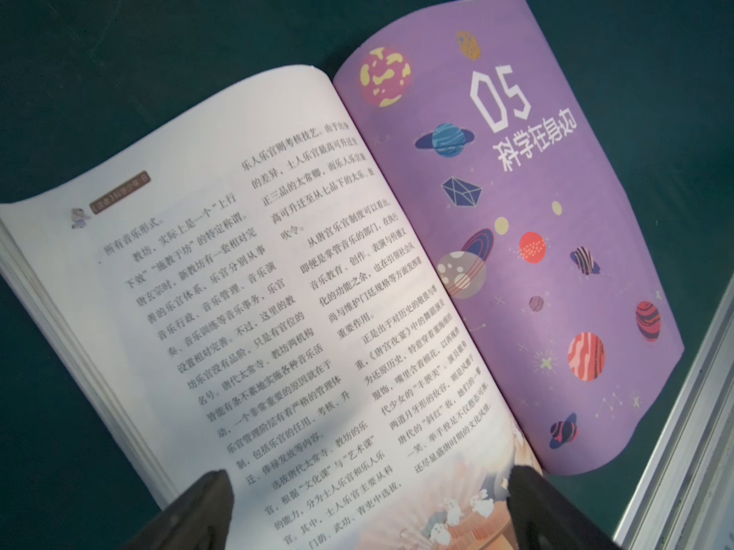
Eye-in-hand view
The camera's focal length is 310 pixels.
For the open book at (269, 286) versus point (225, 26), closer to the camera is the open book at (269, 286).
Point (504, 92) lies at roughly 16.8 centimeters from the camera.
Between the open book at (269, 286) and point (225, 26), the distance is 13.4 centimeters.
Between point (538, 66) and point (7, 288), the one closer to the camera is point (7, 288).
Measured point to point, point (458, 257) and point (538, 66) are 11.8 centimeters apart.
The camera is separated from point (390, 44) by 15.8 centimeters.
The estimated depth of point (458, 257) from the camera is 16.1 centimeters.
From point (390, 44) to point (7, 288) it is 19.9 centimeters.
